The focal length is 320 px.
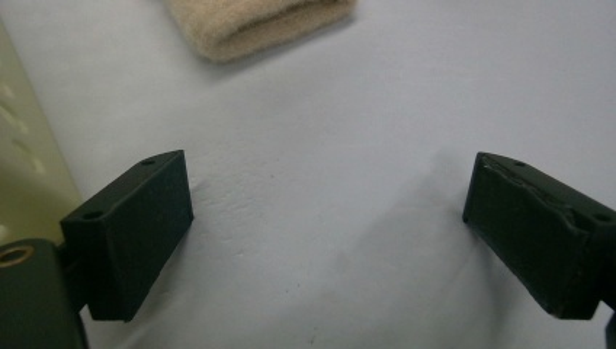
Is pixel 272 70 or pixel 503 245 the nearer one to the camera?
pixel 503 245

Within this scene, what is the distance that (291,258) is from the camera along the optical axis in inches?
3.77

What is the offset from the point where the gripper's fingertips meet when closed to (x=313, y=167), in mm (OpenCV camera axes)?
(-8, -4, -3)

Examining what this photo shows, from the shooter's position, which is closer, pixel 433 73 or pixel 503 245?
pixel 503 245

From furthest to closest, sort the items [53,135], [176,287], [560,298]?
1. [53,135]
2. [176,287]
3. [560,298]

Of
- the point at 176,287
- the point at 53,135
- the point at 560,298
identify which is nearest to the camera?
the point at 560,298

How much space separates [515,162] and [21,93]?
0.154 meters

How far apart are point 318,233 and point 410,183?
0.118ft

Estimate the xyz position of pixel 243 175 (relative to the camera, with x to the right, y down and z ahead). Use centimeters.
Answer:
(-2.2, 0.0, 10.7)

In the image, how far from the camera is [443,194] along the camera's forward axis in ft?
0.348

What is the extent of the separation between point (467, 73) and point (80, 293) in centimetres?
14.5

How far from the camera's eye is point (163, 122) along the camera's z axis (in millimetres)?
115

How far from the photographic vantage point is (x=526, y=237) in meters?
0.069

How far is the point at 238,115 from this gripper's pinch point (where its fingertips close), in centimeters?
4.3

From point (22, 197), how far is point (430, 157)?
4.73 inches

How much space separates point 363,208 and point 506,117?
0.069 meters

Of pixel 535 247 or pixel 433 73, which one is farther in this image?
pixel 433 73

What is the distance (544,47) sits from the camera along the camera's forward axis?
137 mm

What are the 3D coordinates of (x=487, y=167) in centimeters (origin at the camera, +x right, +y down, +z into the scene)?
(4.6, -0.2, 8.0)

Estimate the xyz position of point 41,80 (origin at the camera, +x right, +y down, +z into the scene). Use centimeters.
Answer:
(-10.3, -3.6, 12.1)

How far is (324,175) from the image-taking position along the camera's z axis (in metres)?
0.108

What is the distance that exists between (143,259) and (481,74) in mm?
137

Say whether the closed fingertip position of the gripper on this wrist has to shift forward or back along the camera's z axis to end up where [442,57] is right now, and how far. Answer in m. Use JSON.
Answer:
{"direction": "forward", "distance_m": 0.021}

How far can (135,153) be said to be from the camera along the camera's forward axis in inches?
4.31

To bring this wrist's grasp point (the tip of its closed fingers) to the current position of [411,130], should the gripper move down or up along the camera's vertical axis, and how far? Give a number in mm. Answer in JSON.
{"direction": "up", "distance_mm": 18}

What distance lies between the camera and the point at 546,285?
2.51 inches

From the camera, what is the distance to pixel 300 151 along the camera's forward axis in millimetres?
111
